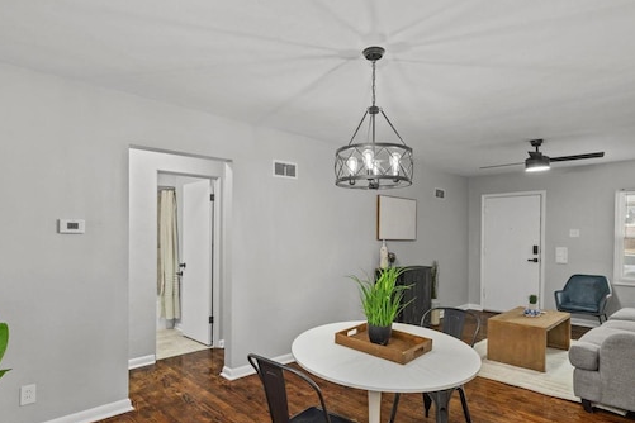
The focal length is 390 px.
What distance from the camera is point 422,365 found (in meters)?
1.98

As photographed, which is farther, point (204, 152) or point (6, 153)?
point (204, 152)

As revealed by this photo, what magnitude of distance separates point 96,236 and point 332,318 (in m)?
2.62

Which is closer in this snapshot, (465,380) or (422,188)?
(465,380)

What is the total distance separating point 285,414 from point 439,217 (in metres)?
5.19

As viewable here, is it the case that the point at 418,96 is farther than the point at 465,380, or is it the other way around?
the point at 418,96

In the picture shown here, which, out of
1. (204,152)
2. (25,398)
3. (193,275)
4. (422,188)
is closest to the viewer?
(25,398)

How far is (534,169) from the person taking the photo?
427cm

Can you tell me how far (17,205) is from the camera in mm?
2610

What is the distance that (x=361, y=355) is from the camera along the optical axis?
7.00 ft

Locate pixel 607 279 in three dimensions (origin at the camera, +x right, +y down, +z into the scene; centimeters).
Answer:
(417, 98, 548)

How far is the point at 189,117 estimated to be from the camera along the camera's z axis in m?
3.43

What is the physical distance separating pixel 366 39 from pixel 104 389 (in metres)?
3.02

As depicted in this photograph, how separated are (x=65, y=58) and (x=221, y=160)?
143cm

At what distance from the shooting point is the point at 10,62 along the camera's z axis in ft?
8.54

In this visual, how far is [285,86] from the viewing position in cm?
294

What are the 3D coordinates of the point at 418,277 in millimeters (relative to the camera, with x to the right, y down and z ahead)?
(1358, 895, 5165)

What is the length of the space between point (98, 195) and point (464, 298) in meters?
6.02

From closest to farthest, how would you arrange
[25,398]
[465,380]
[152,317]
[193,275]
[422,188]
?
[465,380], [25,398], [152,317], [193,275], [422,188]

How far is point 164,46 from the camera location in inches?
92.0

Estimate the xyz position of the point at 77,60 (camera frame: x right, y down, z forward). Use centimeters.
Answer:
(-148, -93, 254)

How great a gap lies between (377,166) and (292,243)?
206 cm

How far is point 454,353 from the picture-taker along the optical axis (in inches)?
85.3
